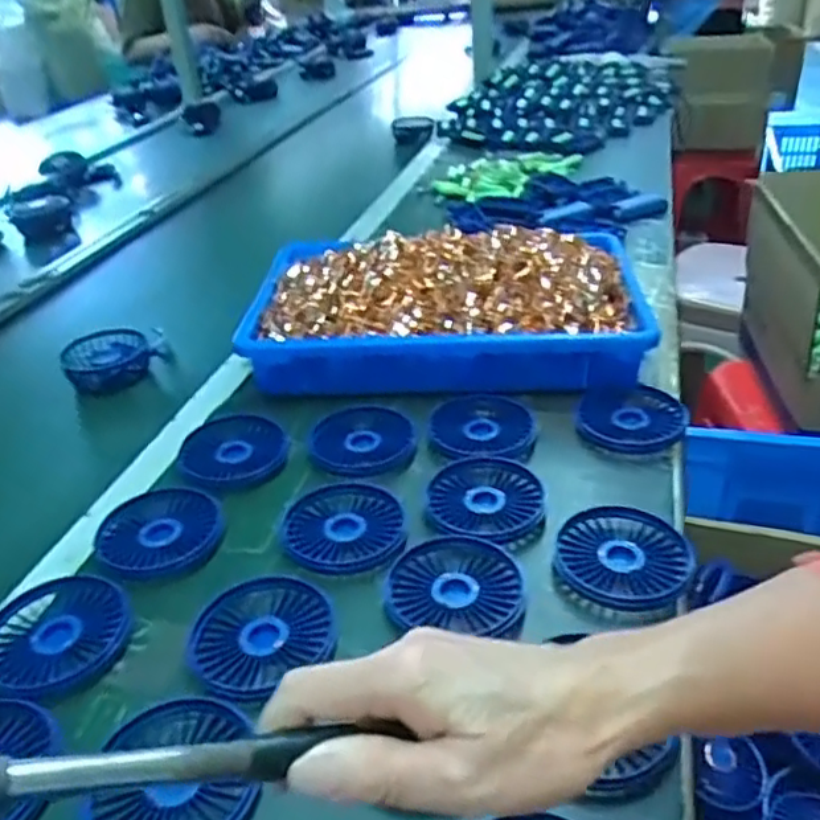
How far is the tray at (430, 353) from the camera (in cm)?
75.8
